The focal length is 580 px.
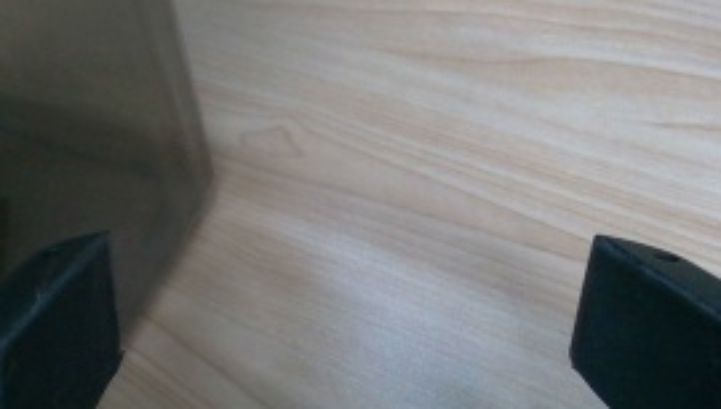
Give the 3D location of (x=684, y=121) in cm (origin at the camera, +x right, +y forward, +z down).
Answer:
(8.6, 16.9, -2.2)

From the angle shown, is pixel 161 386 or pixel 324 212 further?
pixel 324 212

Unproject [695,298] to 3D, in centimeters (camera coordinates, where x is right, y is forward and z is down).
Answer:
(4.2, 7.8, 1.2)

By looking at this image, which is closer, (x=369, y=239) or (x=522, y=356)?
(x=522, y=356)

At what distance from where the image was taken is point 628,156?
16.3cm

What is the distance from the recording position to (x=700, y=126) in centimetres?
16.7

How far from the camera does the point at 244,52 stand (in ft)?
0.66

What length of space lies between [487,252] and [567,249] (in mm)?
19

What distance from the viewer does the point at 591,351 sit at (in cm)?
9.5

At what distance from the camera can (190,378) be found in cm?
13.2

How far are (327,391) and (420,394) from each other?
21 mm

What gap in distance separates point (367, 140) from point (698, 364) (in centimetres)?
11.1

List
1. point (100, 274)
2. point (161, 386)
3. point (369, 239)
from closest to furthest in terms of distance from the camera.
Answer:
point (100, 274)
point (161, 386)
point (369, 239)

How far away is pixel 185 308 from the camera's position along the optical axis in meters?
0.14

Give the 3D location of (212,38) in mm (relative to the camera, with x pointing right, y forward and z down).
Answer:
(-53, 205, -59)

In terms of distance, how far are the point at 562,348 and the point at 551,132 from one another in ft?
0.21

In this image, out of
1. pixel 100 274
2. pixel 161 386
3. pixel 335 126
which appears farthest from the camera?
pixel 335 126

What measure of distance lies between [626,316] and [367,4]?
0.15 metres

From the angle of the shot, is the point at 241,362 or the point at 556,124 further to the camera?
the point at 556,124

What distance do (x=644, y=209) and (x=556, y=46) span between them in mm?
63

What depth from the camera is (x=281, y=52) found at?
19.8cm

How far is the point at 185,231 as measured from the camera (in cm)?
15.7

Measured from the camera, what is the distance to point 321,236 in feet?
0.50
